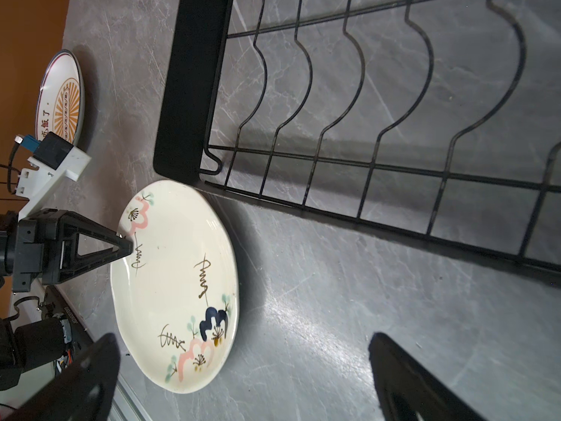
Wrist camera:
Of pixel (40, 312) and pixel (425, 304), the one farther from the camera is pixel (40, 312).
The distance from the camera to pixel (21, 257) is two hundred three millimetres.
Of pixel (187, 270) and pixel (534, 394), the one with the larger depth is pixel (187, 270).
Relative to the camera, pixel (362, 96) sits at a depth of one hundred eighty-seven millimetres.
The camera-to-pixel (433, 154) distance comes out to one hundred seventy millimetres.
